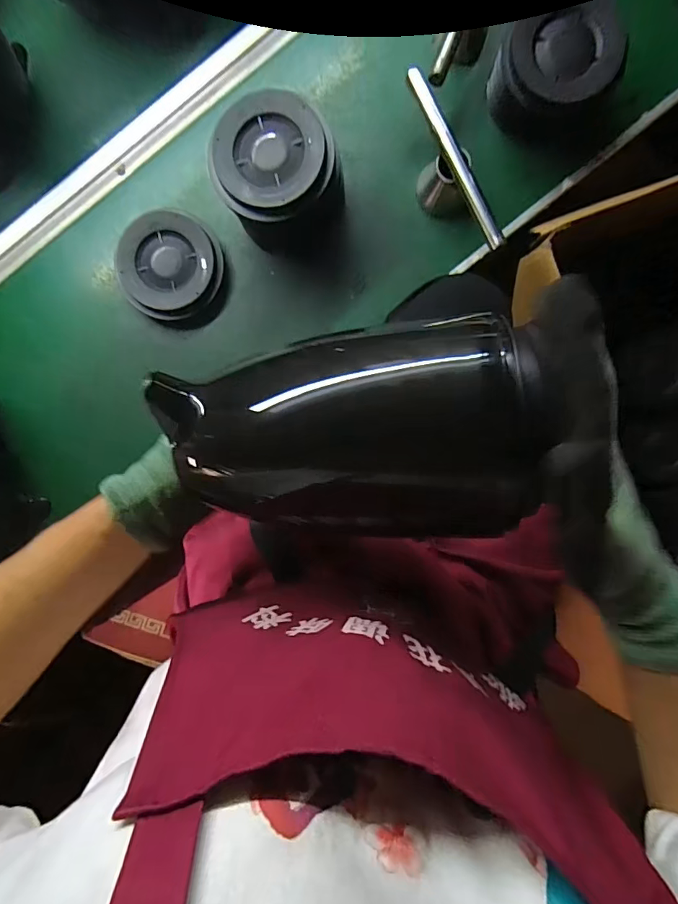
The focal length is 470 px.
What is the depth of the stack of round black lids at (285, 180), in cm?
50.4
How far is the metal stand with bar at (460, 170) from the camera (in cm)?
51.9
